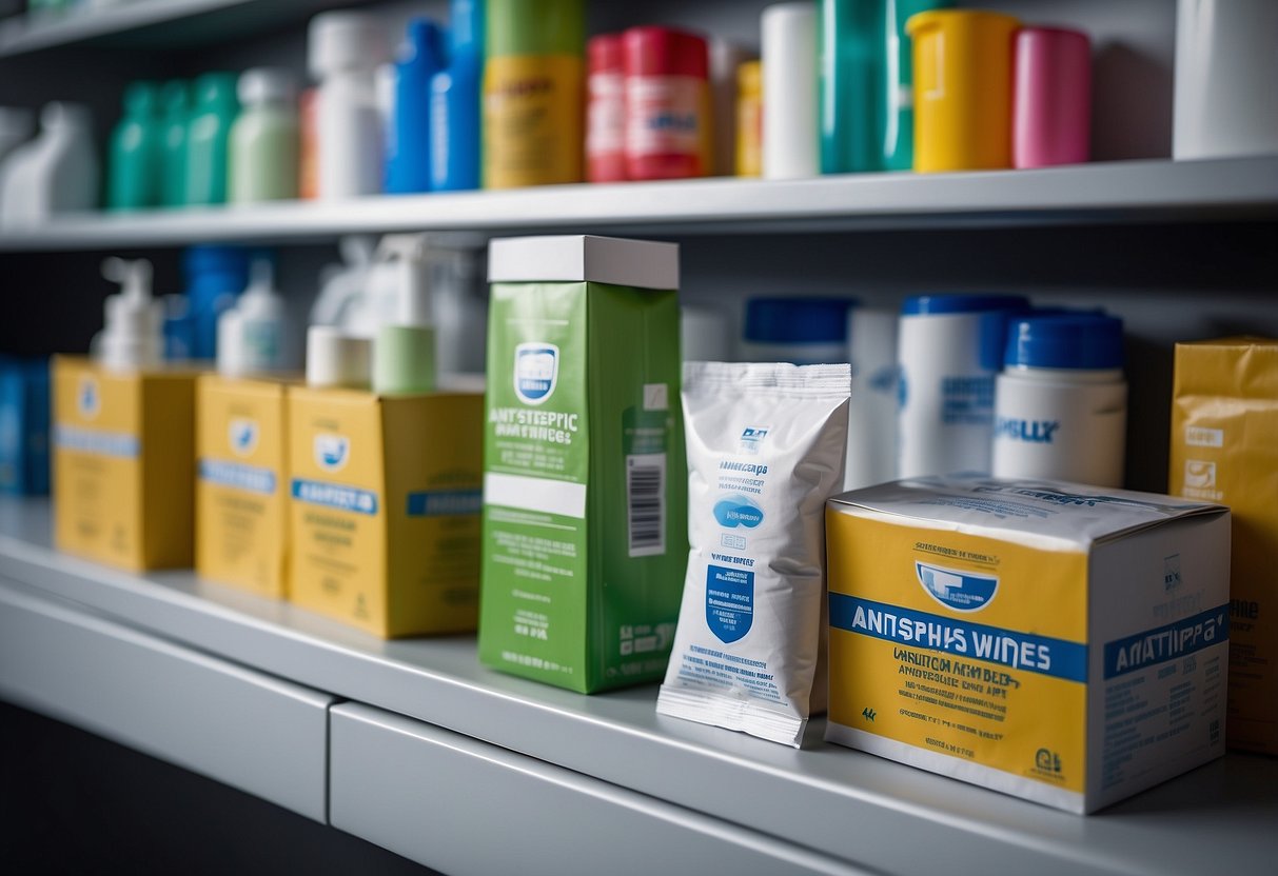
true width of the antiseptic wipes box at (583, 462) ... 3.7 in
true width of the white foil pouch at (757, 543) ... 2.4 in
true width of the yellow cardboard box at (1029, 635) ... 5.1 in
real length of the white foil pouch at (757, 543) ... 6.4 in
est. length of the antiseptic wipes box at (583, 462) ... 8.5 in
